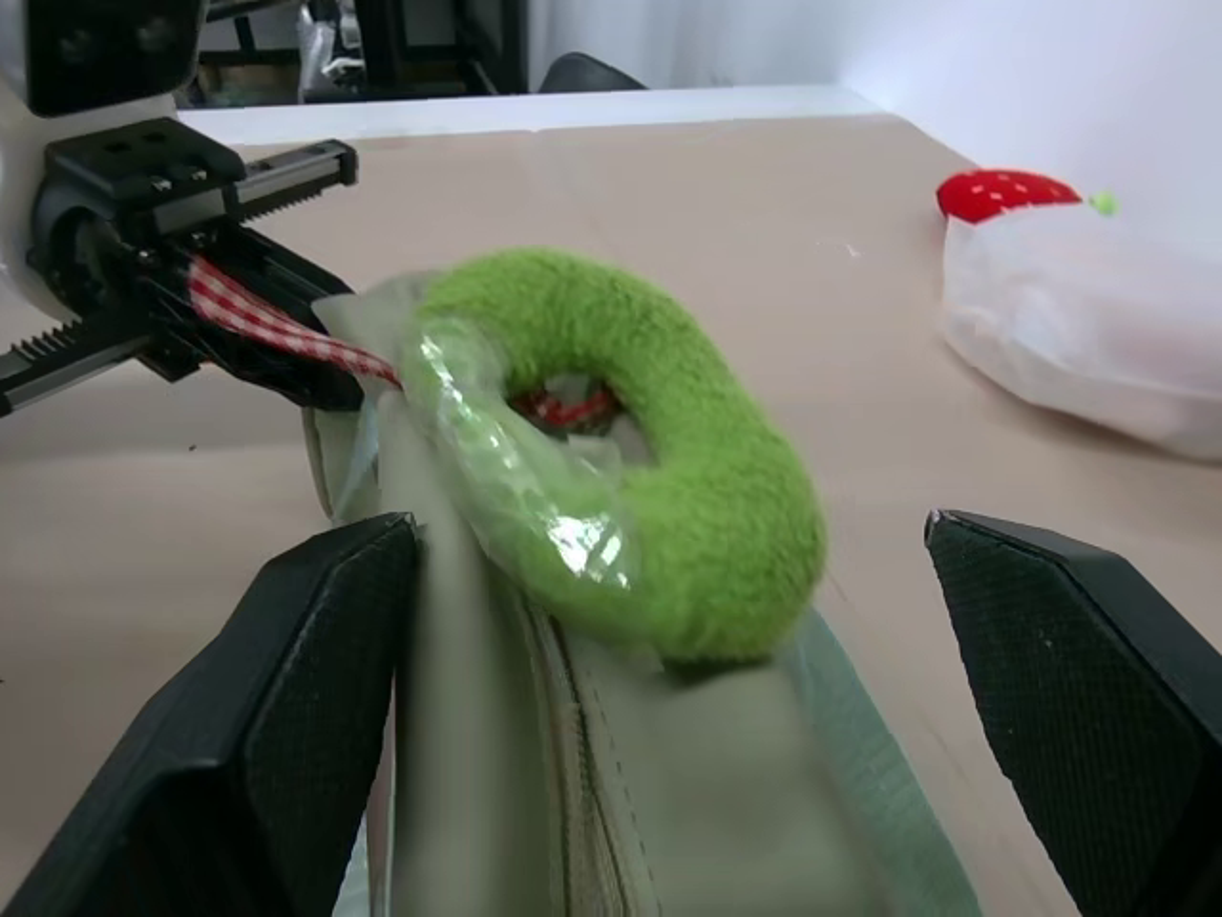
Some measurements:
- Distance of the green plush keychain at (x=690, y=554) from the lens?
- In camera coordinates, the green plush keychain at (x=690, y=554) has a depth of 9.1 cm.
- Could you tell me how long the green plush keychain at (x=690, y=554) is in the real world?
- At full length, the green plush keychain at (x=690, y=554) measures close to 7.0 cm.
